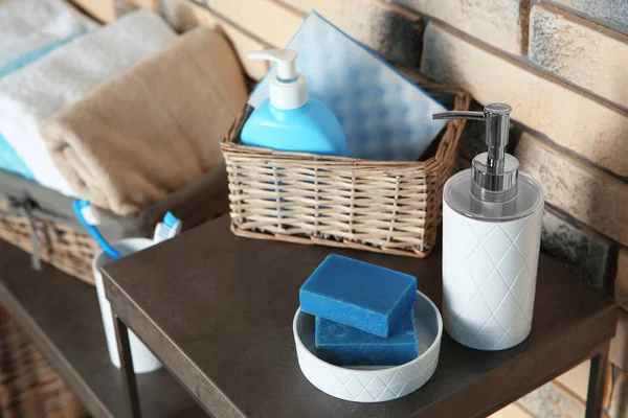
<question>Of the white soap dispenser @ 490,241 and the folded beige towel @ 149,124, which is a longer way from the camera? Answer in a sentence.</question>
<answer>Comparing the folded beige towel @ 149,124 and the white soap dispenser @ 490,241, the more distant object is the folded beige towel.</answer>
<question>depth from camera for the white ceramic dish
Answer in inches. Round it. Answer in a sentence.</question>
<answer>The white ceramic dish appears at a camera distance of 33 inches.</answer>
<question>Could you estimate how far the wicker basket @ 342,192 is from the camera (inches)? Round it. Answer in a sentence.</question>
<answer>The estimated depth of the wicker basket @ 342,192 from the camera is 38 inches.</answer>
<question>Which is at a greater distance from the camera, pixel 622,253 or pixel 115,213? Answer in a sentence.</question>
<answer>Of pixel 622,253 and pixel 115,213, the more remote from the camera is pixel 115,213.</answer>
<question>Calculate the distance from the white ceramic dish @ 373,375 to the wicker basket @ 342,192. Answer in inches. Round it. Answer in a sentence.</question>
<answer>From the white ceramic dish @ 373,375 to the wicker basket @ 342,192 it is 7 inches.</answer>
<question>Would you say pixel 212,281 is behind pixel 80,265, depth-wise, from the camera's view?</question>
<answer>No.</answer>
